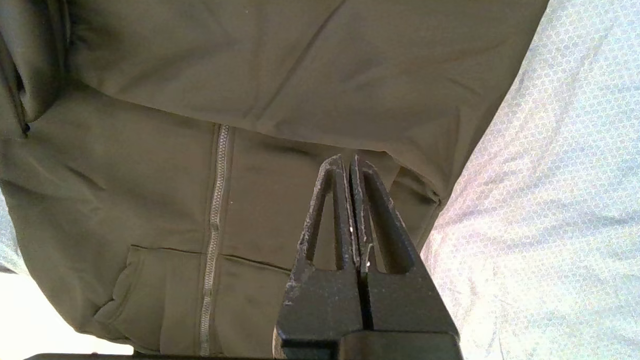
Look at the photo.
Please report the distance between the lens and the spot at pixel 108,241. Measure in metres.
Somewhere near 0.352 m.
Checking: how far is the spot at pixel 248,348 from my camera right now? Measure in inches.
Close to 14.8 in.
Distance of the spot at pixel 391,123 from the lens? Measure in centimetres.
Somewhere near 28.7 cm.
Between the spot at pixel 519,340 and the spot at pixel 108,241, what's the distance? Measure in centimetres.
Close to 47.4 cm.
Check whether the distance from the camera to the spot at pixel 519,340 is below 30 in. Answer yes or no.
yes
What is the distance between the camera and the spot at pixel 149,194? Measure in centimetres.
Depth: 33.9 cm.
